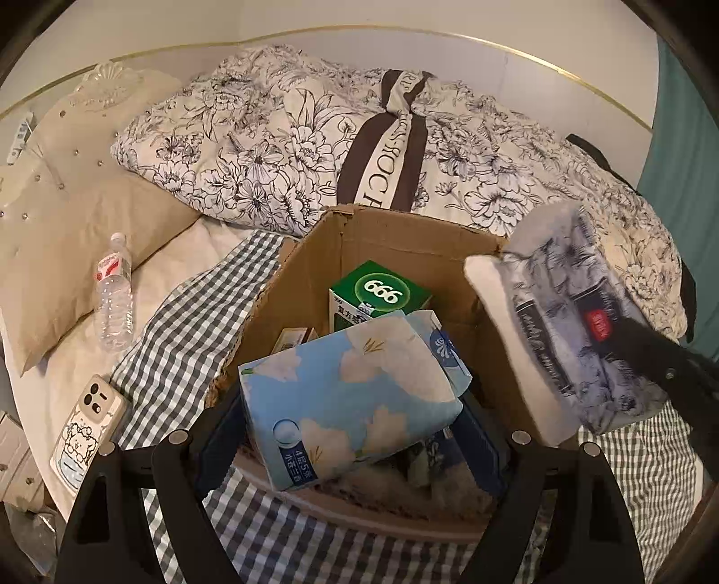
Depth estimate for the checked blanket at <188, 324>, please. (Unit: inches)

It's about 12.6 in away.

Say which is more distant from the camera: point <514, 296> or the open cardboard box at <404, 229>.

I'd go with the open cardboard box at <404, 229>.

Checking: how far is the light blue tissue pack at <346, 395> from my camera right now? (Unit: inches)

Its depth is about 3.4 in.

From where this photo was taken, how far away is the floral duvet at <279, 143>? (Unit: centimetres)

Maybe 42.0 cm.

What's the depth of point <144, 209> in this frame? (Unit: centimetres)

41.0 cm, roughly.

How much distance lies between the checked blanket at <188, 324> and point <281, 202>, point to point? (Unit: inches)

roughly 9.6 in

